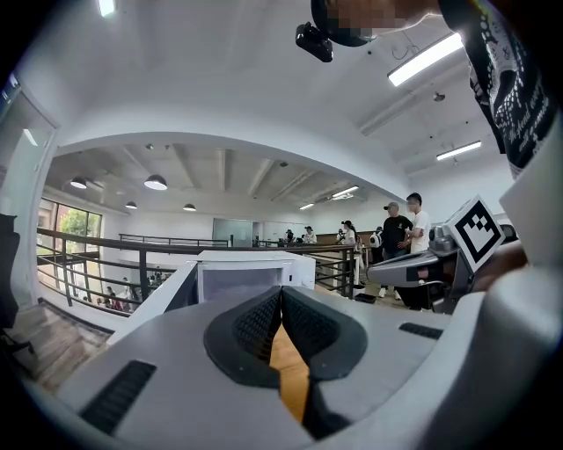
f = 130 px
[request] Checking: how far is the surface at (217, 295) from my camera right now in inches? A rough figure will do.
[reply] The distance from the camera to the surface at (217, 295) is 22 inches.
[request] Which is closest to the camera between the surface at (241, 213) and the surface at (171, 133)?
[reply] Of the surface at (241, 213) and the surface at (171, 133), the lower depth value goes to the surface at (171, 133).
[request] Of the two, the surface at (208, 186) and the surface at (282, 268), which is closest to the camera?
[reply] Weighing the surface at (208, 186) against the surface at (282, 268) for camera distance, the nearer is the surface at (282, 268).
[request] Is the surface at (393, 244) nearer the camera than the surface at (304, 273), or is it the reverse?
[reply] From the camera's viewpoint, the closer of the surface at (393, 244) and the surface at (304, 273) is the surface at (304, 273).
